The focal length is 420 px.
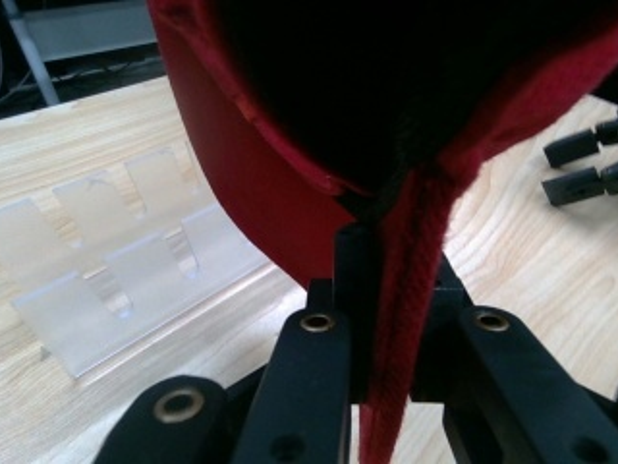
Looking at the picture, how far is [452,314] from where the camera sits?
3.12 inches

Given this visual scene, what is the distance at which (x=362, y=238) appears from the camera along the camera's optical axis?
8.2cm

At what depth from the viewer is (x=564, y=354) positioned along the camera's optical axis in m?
0.288

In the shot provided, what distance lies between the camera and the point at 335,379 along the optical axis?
0.061 m

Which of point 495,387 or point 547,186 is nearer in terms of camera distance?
point 495,387

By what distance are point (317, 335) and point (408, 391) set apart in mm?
22

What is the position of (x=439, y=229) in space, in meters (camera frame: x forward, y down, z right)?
(0.063, 0.000, 0.020)

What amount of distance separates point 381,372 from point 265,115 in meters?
0.055

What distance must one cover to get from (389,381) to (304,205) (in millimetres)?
82

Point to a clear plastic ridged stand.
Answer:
(112,261)

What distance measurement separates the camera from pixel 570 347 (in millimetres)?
293

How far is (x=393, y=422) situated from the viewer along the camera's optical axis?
0.266 feet

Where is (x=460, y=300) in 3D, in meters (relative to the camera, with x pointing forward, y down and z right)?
(0.080, 0.013, 0.030)

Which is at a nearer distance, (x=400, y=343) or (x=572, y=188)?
(x=400, y=343)

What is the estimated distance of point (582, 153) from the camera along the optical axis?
437mm

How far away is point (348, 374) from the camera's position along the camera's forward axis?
0.207 ft

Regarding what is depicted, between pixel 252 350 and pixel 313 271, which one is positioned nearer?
pixel 313 271

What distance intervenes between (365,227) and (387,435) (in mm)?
42
